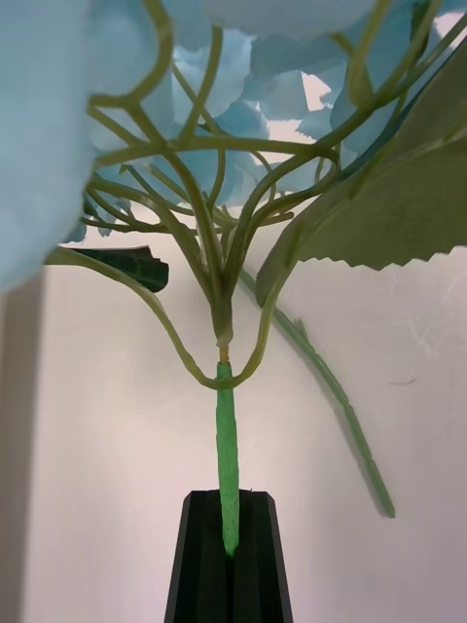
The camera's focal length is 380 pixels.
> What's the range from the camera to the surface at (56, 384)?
23.3 centimeters
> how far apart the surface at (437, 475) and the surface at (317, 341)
10.0 centimeters
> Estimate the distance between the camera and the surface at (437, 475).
21.3 centimeters
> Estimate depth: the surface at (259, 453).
22.1 centimeters
